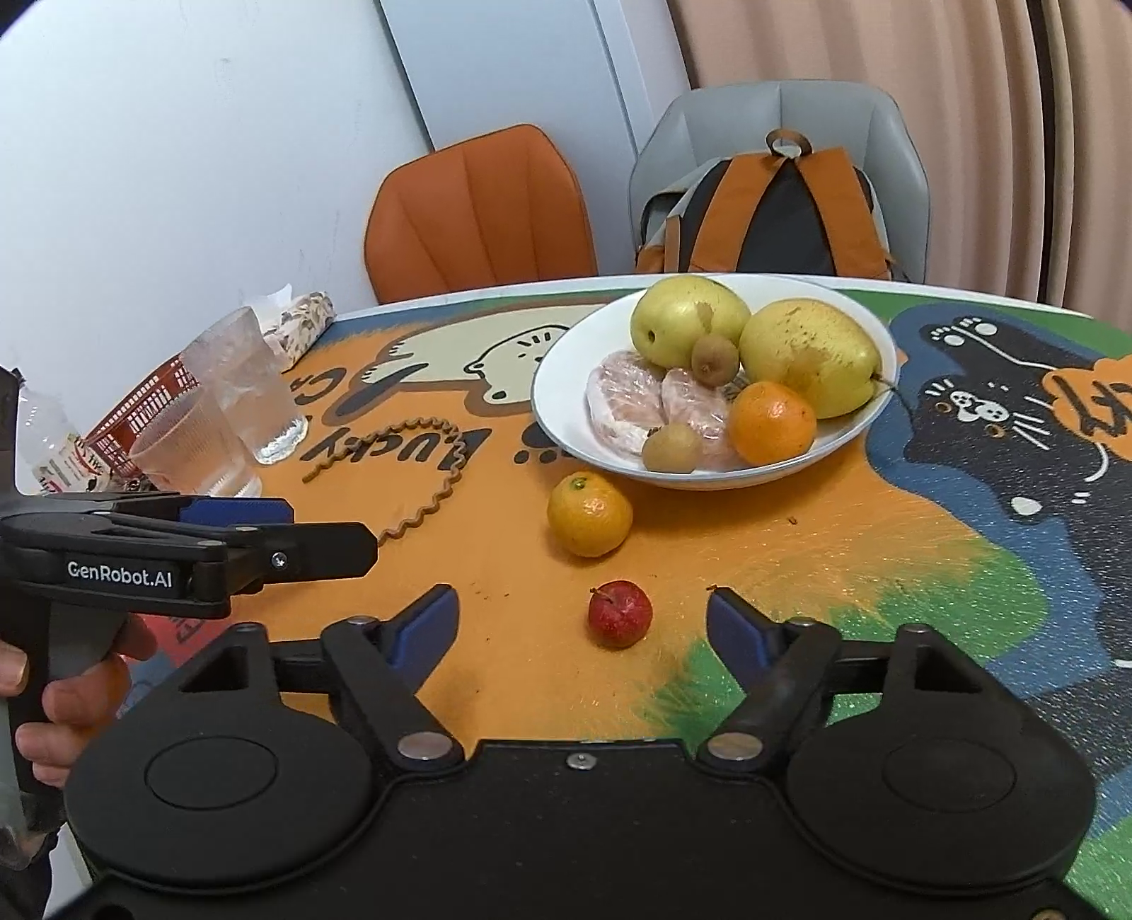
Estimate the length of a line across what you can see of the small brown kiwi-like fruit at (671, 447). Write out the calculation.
Actual size ≈ 2.7 cm
Opposite edges: (643, 445), (702, 450)
Apparent size = √((702 - 643)² + (450 - 445)²) = 59 px
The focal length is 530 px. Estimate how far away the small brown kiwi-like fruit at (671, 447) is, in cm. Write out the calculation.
Depth = focal length · actual size / apparent size = 530 · 2.7 / 59 = 24.3 cm
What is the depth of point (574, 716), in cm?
19.1
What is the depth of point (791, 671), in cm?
7.6
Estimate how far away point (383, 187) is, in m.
0.993
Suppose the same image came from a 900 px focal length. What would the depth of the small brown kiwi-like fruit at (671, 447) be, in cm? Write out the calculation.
Depth = focal length · actual size / apparent size = 900 · 2.7 / 59 = 41.2 cm
